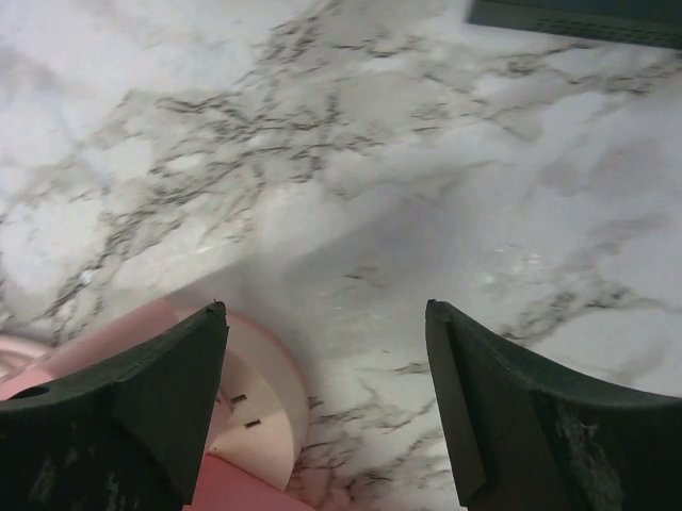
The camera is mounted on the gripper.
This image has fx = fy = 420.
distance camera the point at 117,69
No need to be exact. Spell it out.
One hundred eighty millimetres
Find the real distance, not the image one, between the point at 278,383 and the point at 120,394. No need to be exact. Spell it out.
One hundred twelve millimetres
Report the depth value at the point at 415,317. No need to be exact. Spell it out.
One hundred eighty-seven millimetres
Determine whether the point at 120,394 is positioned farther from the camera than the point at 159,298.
No
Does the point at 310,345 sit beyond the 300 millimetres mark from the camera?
No
